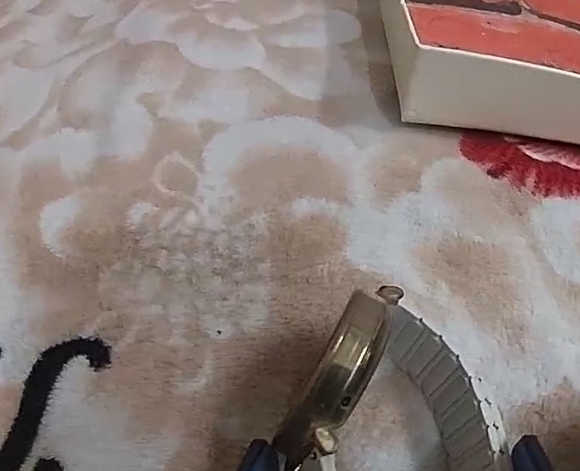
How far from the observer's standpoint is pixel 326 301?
0.149m

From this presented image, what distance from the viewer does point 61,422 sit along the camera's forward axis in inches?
4.85

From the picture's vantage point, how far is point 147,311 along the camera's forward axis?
14.6 cm

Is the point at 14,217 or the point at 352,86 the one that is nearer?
the point at 14,217

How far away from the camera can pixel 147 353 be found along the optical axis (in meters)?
0.137

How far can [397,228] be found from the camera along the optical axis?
0.550ft

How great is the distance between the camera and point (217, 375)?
134 millimetres

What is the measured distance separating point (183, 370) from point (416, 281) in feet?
0.237

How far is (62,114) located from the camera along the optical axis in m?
0.209

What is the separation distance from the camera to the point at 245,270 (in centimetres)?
15.6

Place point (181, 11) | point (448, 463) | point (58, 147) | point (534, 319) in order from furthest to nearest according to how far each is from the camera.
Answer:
point (181, 11) → point (58, 147) → point (534, 319) → point (448, 463)

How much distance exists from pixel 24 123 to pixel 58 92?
23 mm

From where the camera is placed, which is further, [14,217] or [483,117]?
[483,117]

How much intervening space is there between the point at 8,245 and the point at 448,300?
14.5 cm

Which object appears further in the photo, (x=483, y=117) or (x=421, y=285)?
(x=483, y=117)

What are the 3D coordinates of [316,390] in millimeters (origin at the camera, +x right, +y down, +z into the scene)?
(5, 31, 103)

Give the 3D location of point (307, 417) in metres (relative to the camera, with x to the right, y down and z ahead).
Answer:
(0.003, 0.037, 0.103)

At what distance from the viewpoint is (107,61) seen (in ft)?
0.774

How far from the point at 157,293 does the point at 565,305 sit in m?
0.125

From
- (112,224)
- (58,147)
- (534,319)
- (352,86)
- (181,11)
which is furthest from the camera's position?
(181,11)

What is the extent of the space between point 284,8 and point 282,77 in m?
0.075

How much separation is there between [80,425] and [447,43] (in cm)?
23.4

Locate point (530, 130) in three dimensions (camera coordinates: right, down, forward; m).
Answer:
(0.097, -0.046, 0.200)
